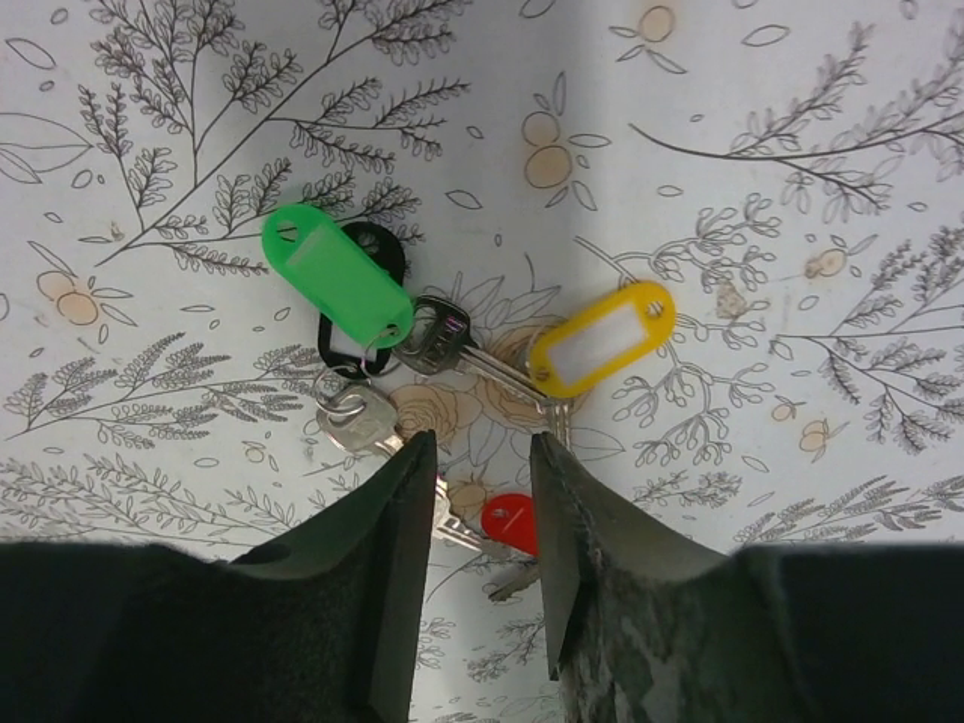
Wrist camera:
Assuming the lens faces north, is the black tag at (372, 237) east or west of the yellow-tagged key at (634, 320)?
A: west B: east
A
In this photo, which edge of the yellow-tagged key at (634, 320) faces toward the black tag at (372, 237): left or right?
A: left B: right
A
